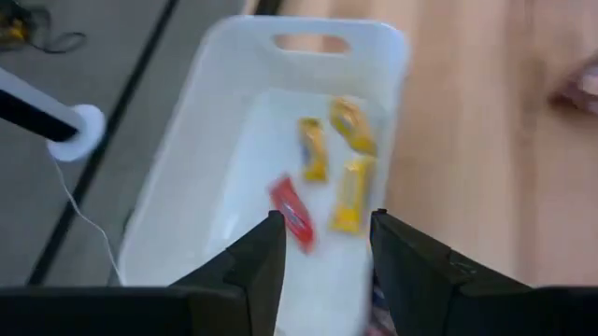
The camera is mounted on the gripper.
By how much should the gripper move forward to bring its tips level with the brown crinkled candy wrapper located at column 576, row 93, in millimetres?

Roughly 125 millimetres ahead of the tips.

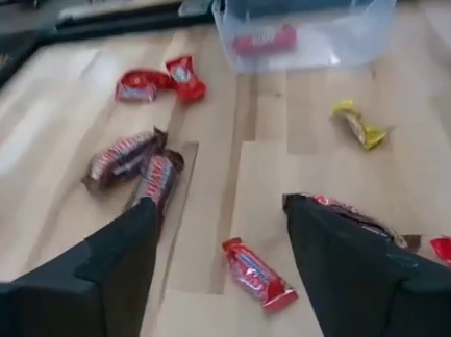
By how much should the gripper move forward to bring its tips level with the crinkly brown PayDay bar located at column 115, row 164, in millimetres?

Roughly 200 millimetres ahead of the tips.

